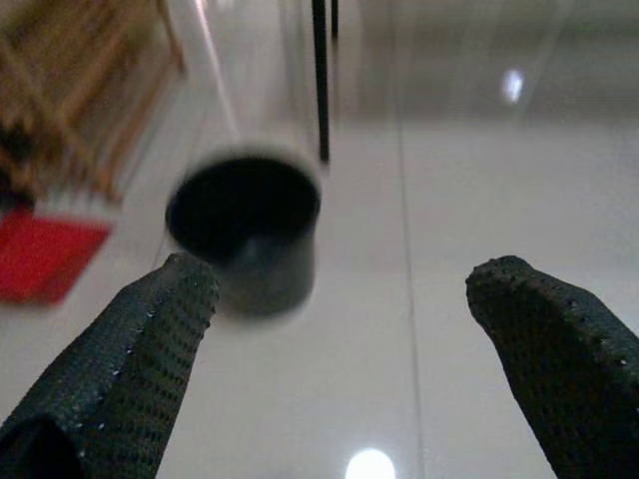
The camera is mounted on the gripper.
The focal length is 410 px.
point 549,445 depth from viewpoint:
77 millimetres
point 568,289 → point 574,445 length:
27 millimetres
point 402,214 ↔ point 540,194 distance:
319 millimetres
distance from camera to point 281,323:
814 millimetres
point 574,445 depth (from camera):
69 millimetres
